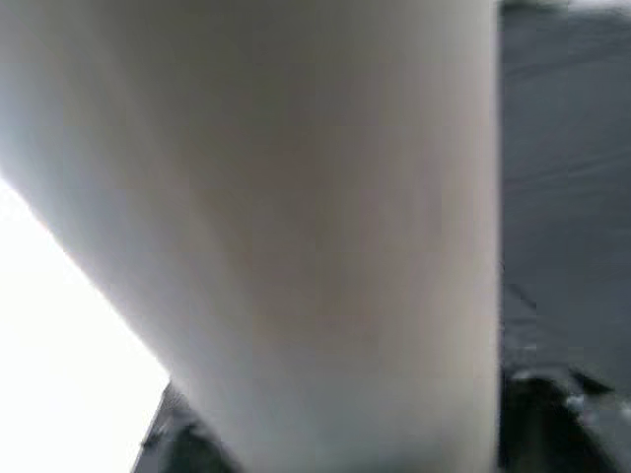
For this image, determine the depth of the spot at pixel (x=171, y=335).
It's 54 mm away.
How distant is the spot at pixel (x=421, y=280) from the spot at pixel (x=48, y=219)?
It comes to 47 mm.
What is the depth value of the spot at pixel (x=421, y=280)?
I'd say 52 mm.
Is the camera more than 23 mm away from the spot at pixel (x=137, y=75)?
Yes.
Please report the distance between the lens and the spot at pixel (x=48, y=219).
It's 49 mm away.
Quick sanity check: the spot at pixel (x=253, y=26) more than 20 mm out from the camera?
Yes.
